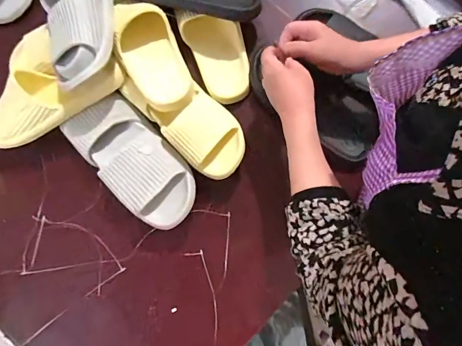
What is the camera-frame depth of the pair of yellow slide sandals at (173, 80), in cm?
59.2
